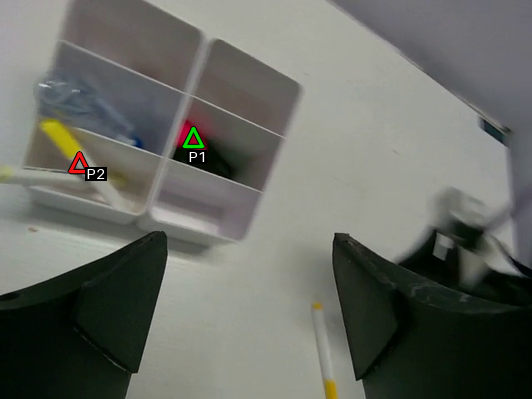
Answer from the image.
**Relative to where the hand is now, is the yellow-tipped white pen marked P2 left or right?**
Left

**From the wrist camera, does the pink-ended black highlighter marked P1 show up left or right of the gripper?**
Left

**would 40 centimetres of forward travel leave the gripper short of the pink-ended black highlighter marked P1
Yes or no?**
No

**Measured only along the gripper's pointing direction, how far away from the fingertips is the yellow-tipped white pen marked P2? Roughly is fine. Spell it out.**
Eleven centimetres

